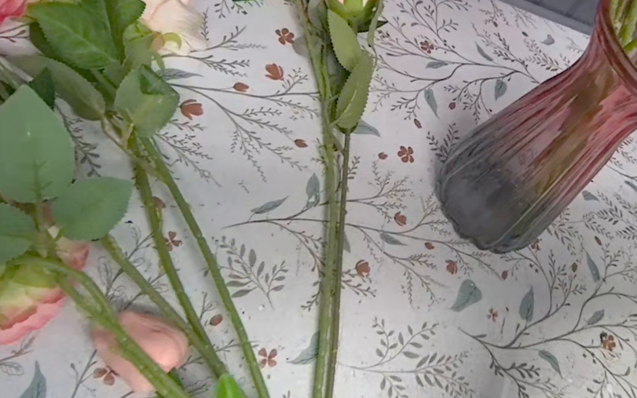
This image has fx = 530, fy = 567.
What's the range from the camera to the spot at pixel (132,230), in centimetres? It's 37.3 cm away.
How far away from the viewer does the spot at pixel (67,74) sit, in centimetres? The camera is 38.0 cm from the spot at pixel (67,74).
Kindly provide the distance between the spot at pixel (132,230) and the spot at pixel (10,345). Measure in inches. Just about 3.1 in.
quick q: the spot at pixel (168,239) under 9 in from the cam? nope
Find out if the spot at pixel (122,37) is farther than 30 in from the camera nope
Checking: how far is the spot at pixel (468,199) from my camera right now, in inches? It's roughly 15.9 in from the lens.
